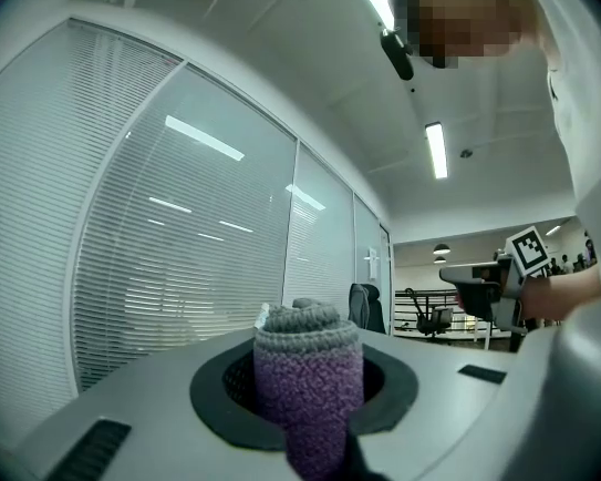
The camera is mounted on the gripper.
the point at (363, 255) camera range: 7 feet.
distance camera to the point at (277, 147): 4 feet.
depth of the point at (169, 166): 2 feet.
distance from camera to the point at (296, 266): 4 feet.
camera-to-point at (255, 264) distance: 3 feet.
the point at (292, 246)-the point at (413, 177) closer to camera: The point at (292, 246).
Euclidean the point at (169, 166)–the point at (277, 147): 3 feet.
